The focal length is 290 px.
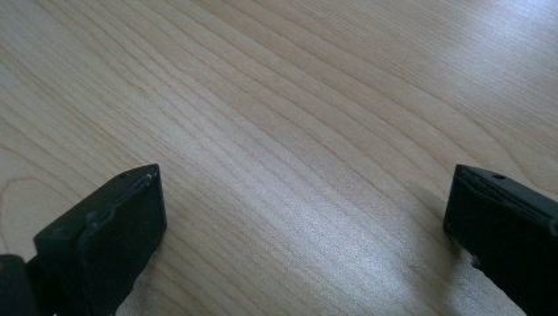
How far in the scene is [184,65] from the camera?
0.13m

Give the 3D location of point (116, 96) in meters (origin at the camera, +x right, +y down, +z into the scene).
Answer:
(-0.070, -0.026, 0.123)

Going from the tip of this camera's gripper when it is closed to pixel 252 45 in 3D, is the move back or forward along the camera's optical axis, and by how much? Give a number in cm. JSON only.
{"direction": "forward", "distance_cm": 2.3}

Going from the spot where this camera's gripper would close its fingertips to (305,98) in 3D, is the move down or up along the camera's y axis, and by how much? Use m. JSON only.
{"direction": "up", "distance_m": 0.032}

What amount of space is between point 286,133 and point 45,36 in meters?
0.13

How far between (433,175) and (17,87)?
177 millimetres

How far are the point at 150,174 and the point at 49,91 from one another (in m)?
0.09

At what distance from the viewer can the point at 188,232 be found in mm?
97

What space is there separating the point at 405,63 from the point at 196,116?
9.6 cm

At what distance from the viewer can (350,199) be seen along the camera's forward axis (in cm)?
10.2

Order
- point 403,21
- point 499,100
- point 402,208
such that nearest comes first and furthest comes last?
1. point 402,208
2. point 499,100
3. point 403,21

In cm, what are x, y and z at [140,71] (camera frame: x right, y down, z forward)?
(-6.2, -3.9, 12.9)

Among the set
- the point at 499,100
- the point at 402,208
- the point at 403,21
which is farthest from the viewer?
the point at 403,21

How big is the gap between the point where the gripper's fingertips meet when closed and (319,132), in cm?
1.8

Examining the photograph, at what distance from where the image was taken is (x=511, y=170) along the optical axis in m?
0.11

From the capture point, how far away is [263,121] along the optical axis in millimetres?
116

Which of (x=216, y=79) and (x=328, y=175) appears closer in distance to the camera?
(x=328, y=175)

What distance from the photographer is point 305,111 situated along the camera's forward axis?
11.8 cm

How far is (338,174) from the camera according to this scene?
10.6cm

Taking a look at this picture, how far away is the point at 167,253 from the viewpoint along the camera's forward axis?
0.09m

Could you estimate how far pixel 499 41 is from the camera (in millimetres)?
135

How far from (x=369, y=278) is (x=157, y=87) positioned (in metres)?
0.11

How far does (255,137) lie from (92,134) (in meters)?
0.07

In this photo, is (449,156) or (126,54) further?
(126,54)

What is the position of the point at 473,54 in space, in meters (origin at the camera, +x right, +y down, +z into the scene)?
(0.090, -0.048, 0.132)

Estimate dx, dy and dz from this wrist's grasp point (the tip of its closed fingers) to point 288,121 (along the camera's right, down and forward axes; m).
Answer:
(-0.005, -0.021, 0.004)
